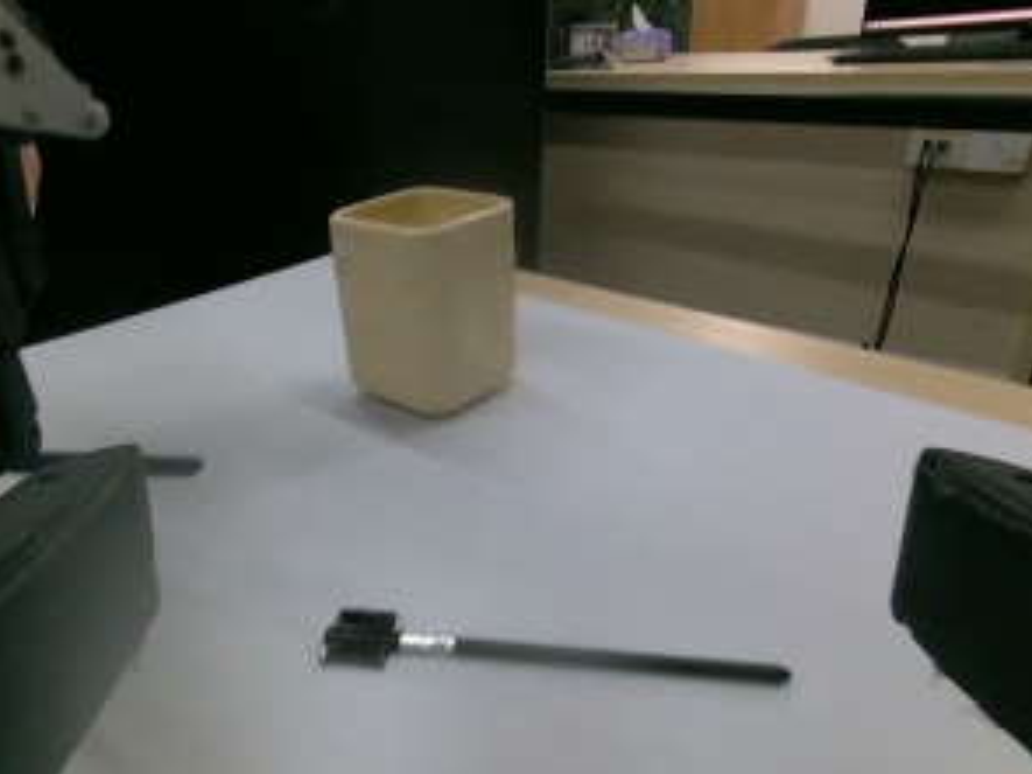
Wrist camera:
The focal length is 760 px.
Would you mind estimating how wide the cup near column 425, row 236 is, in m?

Maybe 0.096 m.

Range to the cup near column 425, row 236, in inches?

Roughly 14.9 in from the viewpoint.

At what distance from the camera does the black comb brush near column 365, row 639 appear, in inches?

It's about 11.0 in away.

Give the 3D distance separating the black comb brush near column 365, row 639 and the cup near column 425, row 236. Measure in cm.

Somewhere around 19.8 cm.

